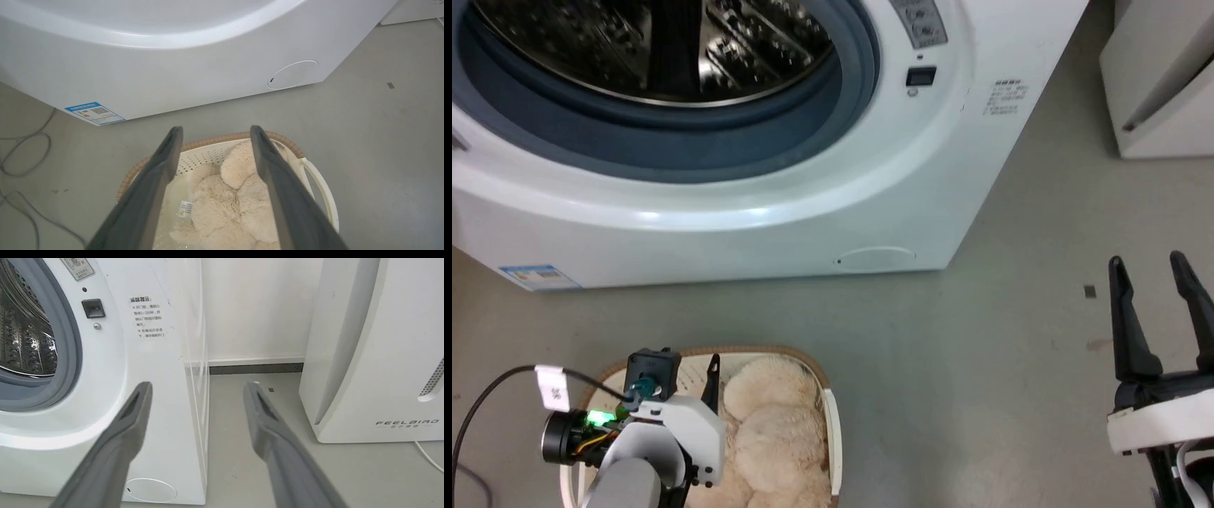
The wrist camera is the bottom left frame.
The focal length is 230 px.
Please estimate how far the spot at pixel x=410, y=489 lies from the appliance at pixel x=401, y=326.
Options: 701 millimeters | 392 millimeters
392 millimeters
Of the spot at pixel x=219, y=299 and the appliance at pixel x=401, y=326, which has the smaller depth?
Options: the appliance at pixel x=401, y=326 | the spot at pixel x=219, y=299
the appliance at pixel x=401, y=326
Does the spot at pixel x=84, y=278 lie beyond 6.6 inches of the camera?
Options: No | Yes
Yes
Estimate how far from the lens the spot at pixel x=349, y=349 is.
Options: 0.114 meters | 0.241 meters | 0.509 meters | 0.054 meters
0.509 meters
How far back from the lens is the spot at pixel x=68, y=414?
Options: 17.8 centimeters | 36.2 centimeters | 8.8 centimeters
36.2 centimeters
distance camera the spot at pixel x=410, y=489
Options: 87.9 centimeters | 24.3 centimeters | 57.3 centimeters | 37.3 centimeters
57.3 centimeters
